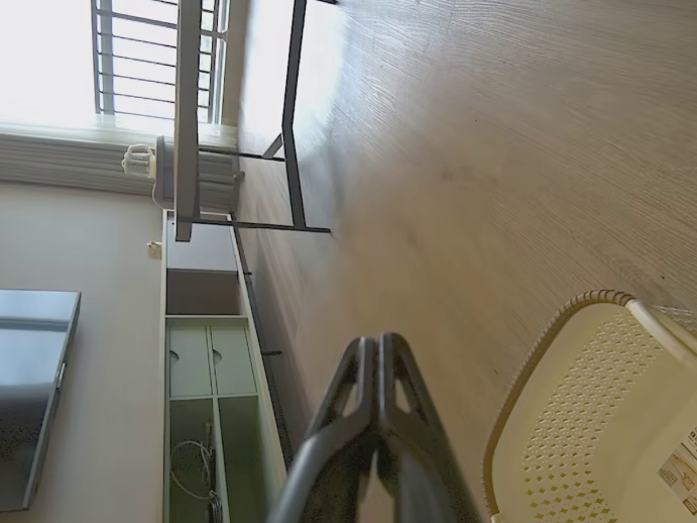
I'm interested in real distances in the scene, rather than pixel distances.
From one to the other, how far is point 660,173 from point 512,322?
302 millimetres

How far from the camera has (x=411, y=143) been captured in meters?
1.112

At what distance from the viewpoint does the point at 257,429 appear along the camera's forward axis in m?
1.747

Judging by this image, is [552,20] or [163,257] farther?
[163,257]

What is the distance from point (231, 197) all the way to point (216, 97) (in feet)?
2.464

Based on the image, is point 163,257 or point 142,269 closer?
point 163,257

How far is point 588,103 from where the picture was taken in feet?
2.053

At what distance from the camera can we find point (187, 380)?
5.702 feet

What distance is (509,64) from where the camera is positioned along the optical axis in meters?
0.786

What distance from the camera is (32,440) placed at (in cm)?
170.1

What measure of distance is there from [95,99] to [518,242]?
368.4 centimetres

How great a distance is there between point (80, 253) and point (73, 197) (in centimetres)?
73.0

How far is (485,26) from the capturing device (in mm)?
855

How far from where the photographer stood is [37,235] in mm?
2936

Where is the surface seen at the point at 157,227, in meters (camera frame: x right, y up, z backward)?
(-1.241, 0.218, -3.340)

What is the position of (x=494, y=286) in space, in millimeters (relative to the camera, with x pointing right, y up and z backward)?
(233, -40, -788)

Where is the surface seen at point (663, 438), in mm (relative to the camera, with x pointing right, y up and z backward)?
(315, -178, -481)

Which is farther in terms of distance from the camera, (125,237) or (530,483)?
(125,237)

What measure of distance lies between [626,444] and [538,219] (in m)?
0.321

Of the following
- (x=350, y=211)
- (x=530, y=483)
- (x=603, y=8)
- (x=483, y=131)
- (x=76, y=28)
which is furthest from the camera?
(x=76, y=28)

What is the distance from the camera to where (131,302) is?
261.0cm

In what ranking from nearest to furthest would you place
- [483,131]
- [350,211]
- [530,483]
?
[530,483], [483,131], [350,211]

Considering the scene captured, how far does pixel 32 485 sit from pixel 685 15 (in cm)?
194.9
